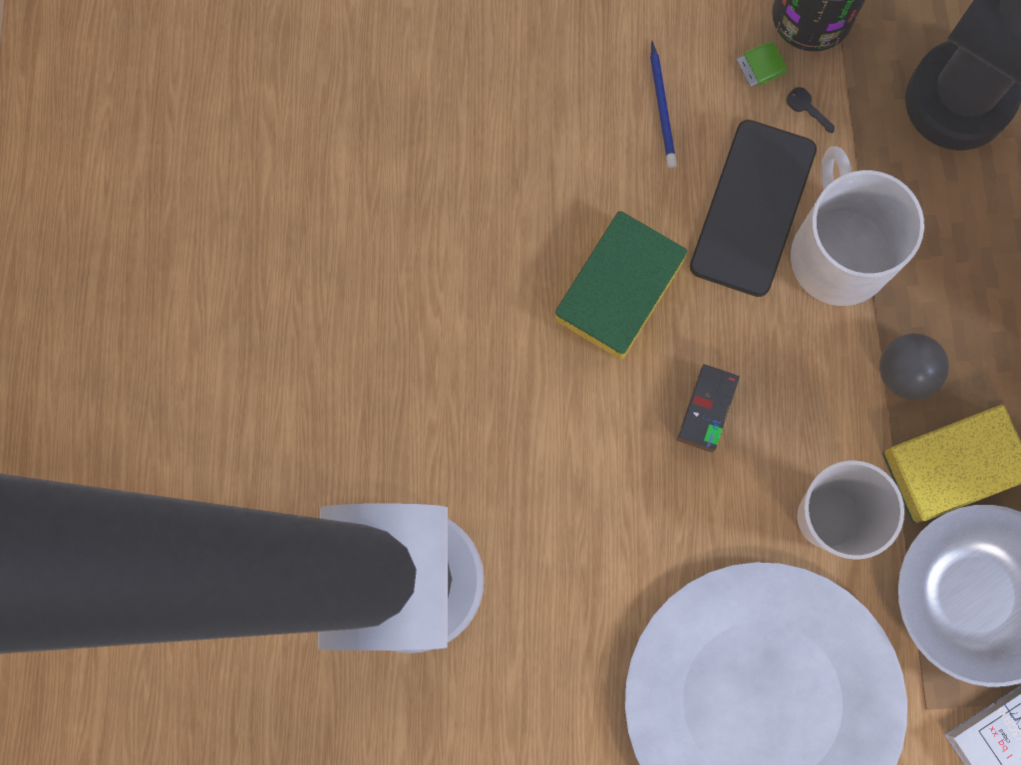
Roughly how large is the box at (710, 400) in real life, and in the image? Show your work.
Actual span ≈ 7.0 cm
Opposite edges: (695, 447), (721, 369)
Span in pixels = √((721 − 695)² + (447 − 369)²) = 82 px
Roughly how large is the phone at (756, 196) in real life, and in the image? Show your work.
Actual span ≈ 15.1 cm
Opposite edges: (726, 285), (779, 130)
Span in pixels = √((779 − 726)² + (285 − 130)²) = 164 px
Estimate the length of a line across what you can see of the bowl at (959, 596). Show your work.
Actual span ≈ 13.8 cm
Opposite edges: (959, 508), (959, 678)
Span in pixels = 678 − 508 = 170 px
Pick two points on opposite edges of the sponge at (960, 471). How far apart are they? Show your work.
Actual span ≈ 6.5 cm
Opposite edges: (943, 427), (972, 502)
Span in pixels = √((972 − 943)² + (502 − 427)²) = 80 px
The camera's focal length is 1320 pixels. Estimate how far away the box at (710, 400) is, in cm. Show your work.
Distance from the camera = focal length × actual span / span in pixels = 1320 × 7.0 / 82 = 112.7 cm
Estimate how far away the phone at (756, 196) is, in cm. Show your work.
Distance from the camera = focal length × actual span / span in pixels = 1320 × 15.1 / 164 = 121.5 cm
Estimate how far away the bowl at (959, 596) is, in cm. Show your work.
Distance from the camera = focal length × actual span / span in pixels = 1320 × 13.8 / 170 = 107.2 cm
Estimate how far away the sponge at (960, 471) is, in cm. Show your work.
Distance from the camera = focal length × actual span / span in pixels = 1320 × 6.5 / 80 = 107.2 cm
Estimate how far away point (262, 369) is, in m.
1.169
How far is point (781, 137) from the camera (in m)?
1.174
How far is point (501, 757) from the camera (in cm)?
110.7
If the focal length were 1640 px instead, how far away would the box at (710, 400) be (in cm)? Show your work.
Distance from the camera = focal length × actual span / span in pixels = 1640 × 7.0 / 82 = 140.0 cm
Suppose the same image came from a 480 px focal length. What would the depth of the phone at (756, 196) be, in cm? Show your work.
Distance from the camera = focal length × actual span / span in pixels = 480 × 15.1 / 164 = 44.2 cm
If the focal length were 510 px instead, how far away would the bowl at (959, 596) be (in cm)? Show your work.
Distance from the camera = focal length × actual span / span in pixels = 510 × 13.8 / 170 = 41.4 cm
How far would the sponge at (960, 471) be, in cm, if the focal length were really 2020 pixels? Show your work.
Distance from the camera = focal length × actual span / span in pixels = 2020 × 6.5 / 80 = 164.1 cm
